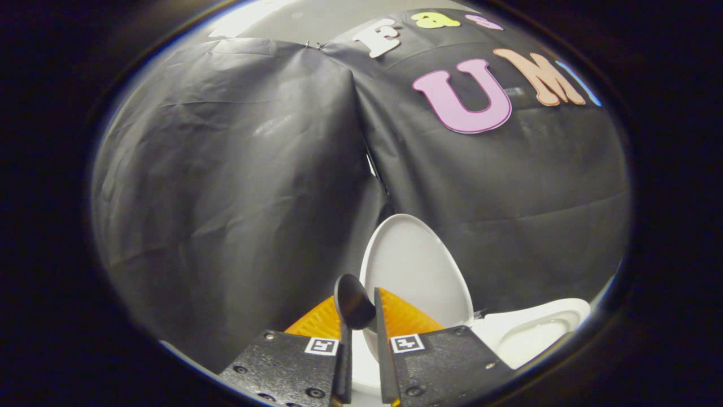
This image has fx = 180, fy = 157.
**How much larger is the depth of point (417, 131) than that of point (256, 248)? Answer in centimeters. Reply in plain English.**
About 26.0 cm further away.

**Under 48 cm from the camera, the black cloth wall at pixel (225, 170)?**
Yes

**How much distance separates the camera from point (299, 77)? Answer in centimeters. Reply in plain English.**
47.9 cm.

**the depth at point (279, 218)? Answer in centimeters. Reply in plain English.**
Roughly 32.8 cm from the viewpoint.

